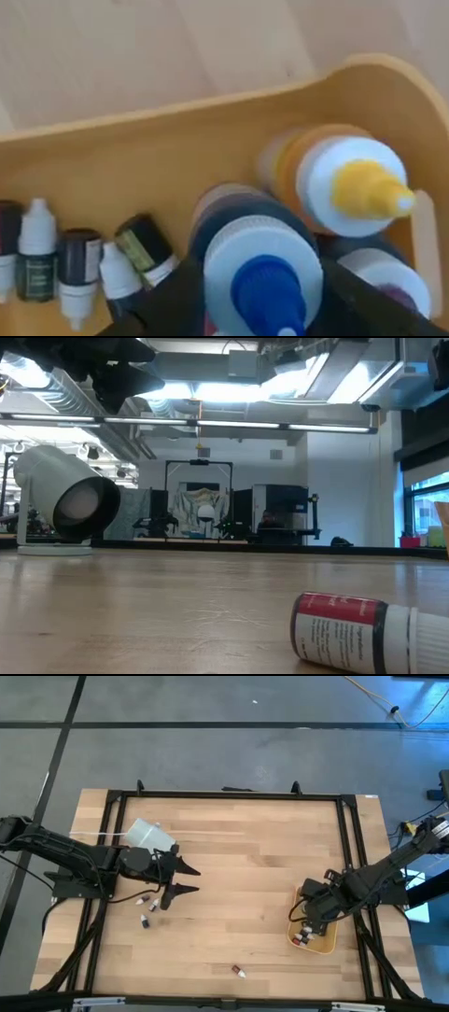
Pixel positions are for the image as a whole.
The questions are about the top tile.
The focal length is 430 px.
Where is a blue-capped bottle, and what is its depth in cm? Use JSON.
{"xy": [251, 280], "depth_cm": 8.4}
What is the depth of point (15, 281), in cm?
20.0
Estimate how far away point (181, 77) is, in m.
0.193
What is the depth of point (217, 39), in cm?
19.1
